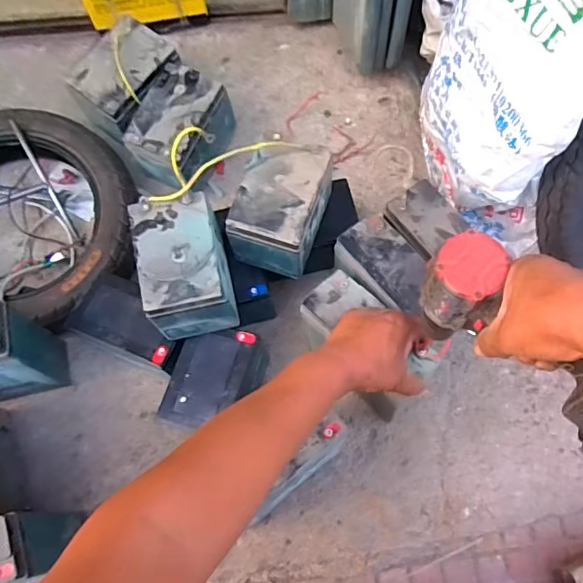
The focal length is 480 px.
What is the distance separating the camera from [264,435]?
14.78 inches

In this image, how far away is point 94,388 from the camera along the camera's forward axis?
0.75 metres

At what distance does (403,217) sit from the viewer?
65.2 centimetres

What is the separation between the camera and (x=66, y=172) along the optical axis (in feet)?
2.91

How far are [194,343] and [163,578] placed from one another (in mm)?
413

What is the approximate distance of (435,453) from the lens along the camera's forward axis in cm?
66.6

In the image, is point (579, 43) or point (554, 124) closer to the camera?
point (579, 43)

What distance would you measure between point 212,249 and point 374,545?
0.46 metres

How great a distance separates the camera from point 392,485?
653 millimetres

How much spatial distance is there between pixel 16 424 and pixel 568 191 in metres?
0.83

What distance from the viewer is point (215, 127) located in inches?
32.87

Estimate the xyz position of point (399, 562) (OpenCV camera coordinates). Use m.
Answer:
(0.161, 0.408, 0.638)

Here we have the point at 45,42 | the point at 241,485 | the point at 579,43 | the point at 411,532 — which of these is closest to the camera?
the point at 241,485

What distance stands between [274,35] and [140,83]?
28.5 centimetres

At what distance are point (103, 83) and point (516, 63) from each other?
0.60m

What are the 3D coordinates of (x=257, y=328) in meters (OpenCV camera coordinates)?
(-0.049, 0.067, 0.762)

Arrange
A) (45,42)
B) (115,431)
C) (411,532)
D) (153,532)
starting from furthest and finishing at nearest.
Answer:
(45,42)
(115,431)
(411,532)
(153,532)

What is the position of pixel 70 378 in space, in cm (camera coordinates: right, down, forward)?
(-33.1, 14.4, 75.6)

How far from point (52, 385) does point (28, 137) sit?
0.40m

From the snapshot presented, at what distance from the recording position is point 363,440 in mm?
686

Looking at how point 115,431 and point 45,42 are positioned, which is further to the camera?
point 45,42

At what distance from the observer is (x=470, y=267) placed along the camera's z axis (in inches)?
14.87

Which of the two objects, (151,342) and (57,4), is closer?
(151,342)
